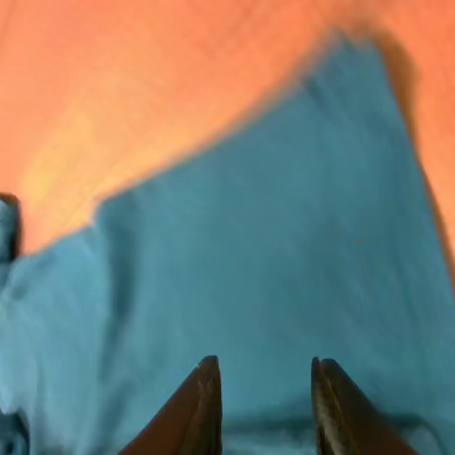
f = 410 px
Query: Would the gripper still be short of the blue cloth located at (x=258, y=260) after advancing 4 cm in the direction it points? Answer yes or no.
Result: Yes
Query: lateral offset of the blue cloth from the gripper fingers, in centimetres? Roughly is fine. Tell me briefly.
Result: Maybe 1 cm to the left.
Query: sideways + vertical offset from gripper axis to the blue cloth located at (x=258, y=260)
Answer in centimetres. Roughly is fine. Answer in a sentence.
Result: It's 1 cm to the left and 3 cm down in the gripper's frame.
